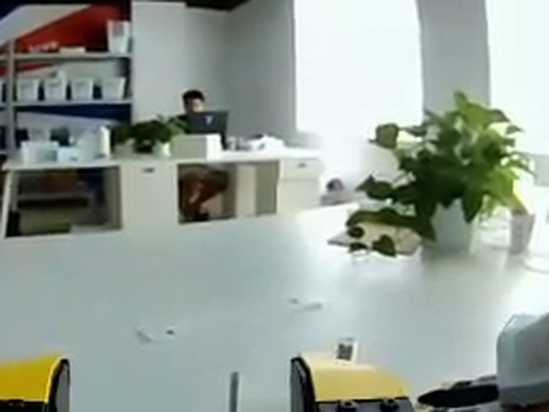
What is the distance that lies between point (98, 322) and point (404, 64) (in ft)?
9.826

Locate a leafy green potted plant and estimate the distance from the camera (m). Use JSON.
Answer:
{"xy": [442, 176], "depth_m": 0.909}

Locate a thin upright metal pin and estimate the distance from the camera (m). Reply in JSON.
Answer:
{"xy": [233, 396], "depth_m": 0.409}

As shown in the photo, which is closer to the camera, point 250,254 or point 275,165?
point 250,254

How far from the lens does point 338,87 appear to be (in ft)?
12.298

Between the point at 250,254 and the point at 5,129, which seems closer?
the point at 250,254

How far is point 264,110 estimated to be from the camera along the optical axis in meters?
4.760

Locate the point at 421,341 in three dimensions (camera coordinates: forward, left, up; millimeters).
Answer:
(581, -211, -187)

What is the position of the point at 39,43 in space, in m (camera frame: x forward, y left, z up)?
(4.029, 2.459, 1.734)

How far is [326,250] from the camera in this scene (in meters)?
1.012

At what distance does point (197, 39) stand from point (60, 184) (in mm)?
2323

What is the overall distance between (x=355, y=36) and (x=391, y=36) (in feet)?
1.440

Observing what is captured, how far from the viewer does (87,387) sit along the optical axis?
0.434 m

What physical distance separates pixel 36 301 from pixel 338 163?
3.344m

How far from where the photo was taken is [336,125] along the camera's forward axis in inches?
149.91

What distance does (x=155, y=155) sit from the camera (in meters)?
3.016

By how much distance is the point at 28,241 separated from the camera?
0.947 meters

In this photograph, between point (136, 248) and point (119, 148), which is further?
point (119, 148)

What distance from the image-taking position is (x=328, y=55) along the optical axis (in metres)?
3.824

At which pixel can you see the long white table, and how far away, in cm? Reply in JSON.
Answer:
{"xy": [98, 303], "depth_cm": 65.9}
